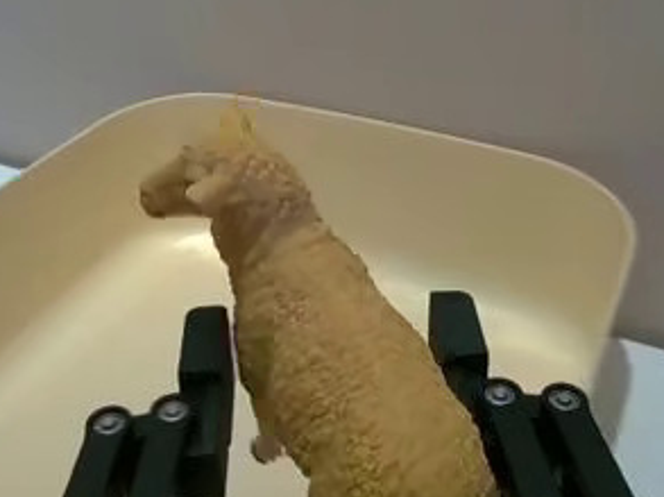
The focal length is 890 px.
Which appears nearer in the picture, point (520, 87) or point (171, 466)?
point (171, 466)

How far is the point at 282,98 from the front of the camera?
0.43 metres

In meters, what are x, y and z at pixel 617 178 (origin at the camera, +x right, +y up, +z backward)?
(0.121, 0.030, -0.378)

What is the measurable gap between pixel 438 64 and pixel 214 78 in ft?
0.39

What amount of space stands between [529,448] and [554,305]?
0.26m

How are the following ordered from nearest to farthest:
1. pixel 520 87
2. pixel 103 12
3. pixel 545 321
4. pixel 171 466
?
pixel 171 466
pixel 520 87
pixel 545 321
pixel 103 12

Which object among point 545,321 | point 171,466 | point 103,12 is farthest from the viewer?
point 103,12

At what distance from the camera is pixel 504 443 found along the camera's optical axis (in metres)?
0.15

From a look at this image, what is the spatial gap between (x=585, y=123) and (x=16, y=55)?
0.31 m

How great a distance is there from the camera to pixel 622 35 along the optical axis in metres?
0.34

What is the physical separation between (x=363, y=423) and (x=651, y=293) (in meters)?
0.29

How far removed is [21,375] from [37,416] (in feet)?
0.08

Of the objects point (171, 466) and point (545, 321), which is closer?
point (171, 466)

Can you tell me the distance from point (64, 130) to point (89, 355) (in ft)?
0.52

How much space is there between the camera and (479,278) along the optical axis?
0.42 meters

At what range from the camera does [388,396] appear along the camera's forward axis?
149 millimetres

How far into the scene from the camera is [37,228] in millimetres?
400

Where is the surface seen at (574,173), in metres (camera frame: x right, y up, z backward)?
(0.101, 0.032, -0.372)

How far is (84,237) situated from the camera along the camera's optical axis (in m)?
0.43

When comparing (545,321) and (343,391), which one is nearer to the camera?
(343,391)

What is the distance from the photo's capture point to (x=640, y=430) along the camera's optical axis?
1.212ft

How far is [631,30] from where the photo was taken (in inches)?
13.41

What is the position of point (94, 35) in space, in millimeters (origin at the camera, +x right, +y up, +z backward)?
(-125, 112, -456)
